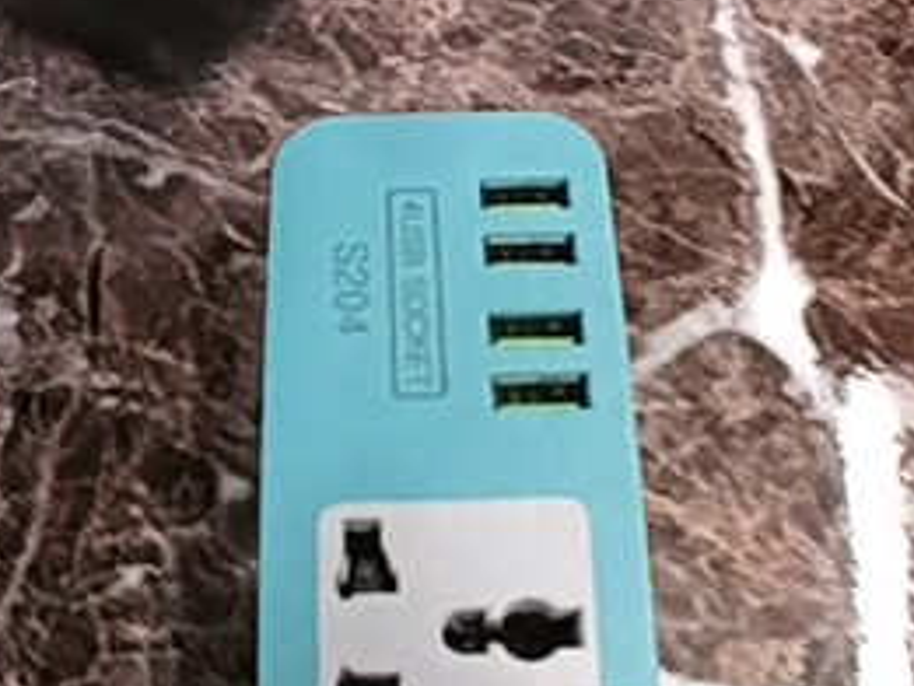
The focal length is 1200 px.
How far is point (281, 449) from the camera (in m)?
0.153
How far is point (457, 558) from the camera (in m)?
0.146
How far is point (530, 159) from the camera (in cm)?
17.0
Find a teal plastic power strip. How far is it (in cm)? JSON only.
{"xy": [457, 488], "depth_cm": 15.0}
